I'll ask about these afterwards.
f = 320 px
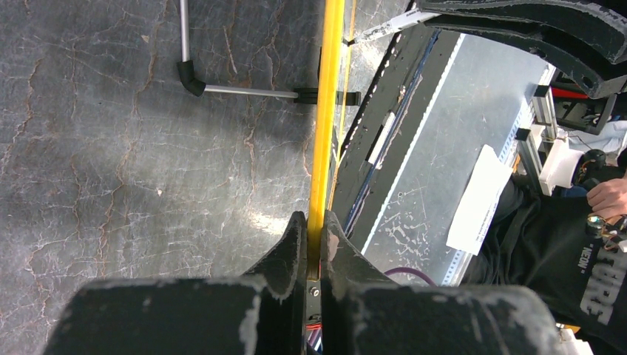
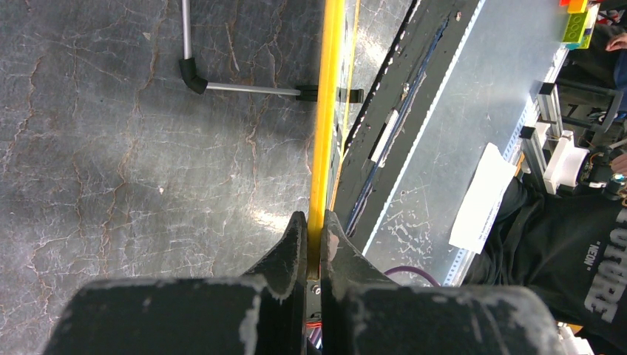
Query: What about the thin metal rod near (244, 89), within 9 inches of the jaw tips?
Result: yes
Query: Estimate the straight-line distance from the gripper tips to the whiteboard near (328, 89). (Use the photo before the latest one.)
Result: Roughly 2.6 inches.
